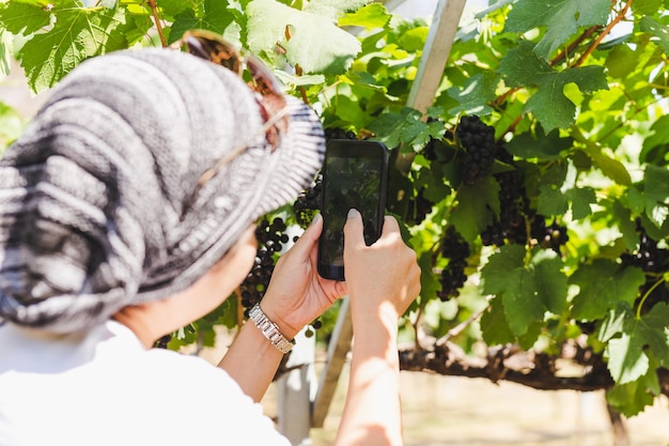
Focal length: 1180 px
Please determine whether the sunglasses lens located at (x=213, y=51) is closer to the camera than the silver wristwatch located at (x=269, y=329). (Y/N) Y.
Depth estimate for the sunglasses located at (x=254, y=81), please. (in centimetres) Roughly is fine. Approximately 103 centimetres.
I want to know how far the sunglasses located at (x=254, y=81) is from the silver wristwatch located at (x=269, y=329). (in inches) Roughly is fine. Approximately 12 inches.
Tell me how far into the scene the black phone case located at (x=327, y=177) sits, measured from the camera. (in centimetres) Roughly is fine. Approximately 126 centimetres.
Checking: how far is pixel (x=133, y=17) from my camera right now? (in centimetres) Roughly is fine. Approximately 145 centimetres.
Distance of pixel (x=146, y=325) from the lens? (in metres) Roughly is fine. Approximately 0.97 metres.
